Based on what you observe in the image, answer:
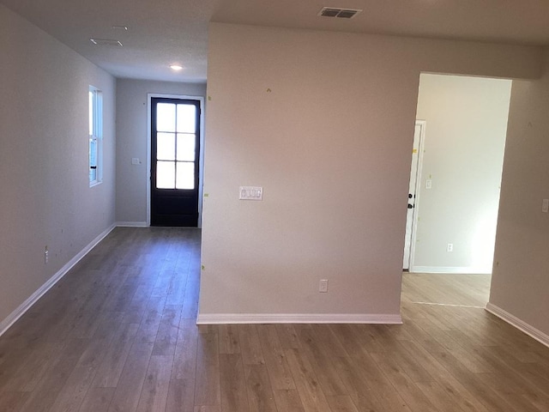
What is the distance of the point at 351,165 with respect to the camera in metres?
3.74

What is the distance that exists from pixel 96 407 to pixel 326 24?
2.95m

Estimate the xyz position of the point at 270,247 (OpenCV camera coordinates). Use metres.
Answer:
(-0.03, 0.35, 3.74)

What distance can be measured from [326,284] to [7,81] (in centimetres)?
294

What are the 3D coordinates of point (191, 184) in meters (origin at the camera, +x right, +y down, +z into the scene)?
(-1.48, -0.39, 8.03)

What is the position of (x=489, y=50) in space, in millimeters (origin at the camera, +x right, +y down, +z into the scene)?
(1778, -1288, 3719)

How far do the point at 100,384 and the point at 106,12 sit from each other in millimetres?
2594

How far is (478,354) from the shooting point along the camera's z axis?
3408 millimetres

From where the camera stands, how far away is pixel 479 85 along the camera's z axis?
18.2ft

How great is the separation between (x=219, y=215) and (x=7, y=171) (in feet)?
5.30

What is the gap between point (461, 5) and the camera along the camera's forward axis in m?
2.77

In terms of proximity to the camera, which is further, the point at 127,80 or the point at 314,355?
the point at 127,80

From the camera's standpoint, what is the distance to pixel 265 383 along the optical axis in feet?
9.32

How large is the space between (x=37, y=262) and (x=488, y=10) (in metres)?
4.09

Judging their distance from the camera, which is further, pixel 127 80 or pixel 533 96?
pixel 127 80

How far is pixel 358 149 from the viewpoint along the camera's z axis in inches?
147

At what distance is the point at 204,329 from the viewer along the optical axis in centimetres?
363

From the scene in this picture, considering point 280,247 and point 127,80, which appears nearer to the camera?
point 280,247

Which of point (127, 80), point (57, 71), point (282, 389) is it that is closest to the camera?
point (282, 389)

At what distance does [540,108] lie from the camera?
12.7ft

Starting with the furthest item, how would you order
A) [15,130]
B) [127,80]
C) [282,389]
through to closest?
[127,80] > [15,130] > [282,389]

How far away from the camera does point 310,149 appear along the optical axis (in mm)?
3682

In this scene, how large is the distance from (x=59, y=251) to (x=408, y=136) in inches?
144
